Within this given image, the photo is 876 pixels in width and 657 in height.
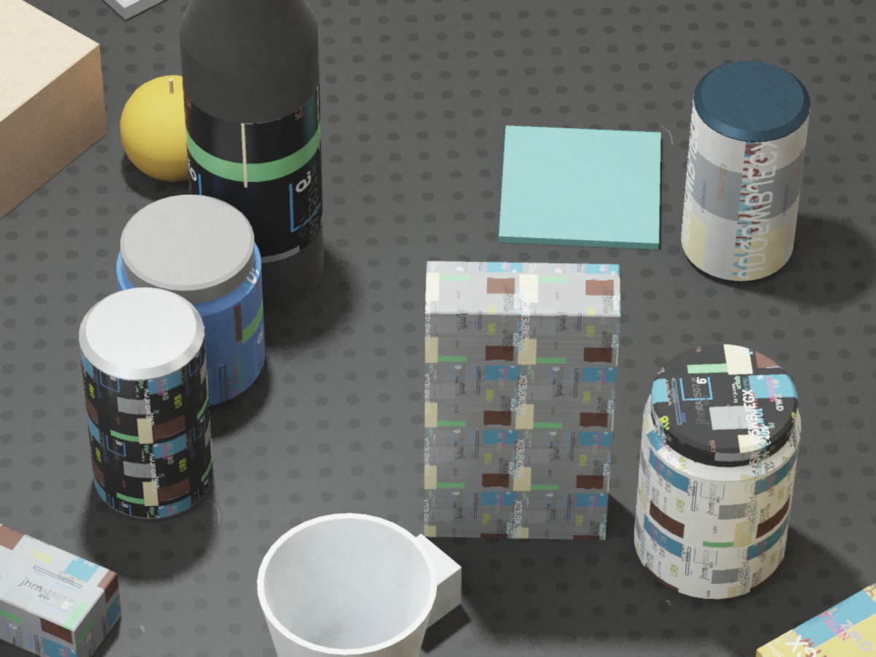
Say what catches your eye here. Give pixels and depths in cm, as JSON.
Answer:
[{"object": "can", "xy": [744, 170], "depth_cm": 189.4}]

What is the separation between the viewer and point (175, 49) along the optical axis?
6.887 feet

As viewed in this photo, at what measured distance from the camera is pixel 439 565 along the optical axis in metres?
1.780

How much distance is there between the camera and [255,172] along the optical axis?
1865 millimetres

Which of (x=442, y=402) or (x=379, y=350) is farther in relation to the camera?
(x=379, y=350)

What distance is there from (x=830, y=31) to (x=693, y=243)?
230mm

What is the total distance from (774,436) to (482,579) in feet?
0.630

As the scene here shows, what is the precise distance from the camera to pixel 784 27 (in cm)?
211.7

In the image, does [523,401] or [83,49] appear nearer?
[523,401]

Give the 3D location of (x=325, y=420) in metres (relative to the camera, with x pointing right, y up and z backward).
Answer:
(-0.063, -0.052, -1.890)

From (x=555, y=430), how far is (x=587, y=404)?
27mm

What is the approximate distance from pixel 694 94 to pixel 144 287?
1.115 feet

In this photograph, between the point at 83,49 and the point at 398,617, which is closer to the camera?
the point at 398,617

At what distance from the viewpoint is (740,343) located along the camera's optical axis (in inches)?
76.10

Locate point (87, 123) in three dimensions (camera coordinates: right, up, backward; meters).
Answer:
(-0.211, 0.123, -2.024)

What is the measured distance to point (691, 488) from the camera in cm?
173.7

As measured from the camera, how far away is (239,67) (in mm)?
1809

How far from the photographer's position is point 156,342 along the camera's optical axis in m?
1.765
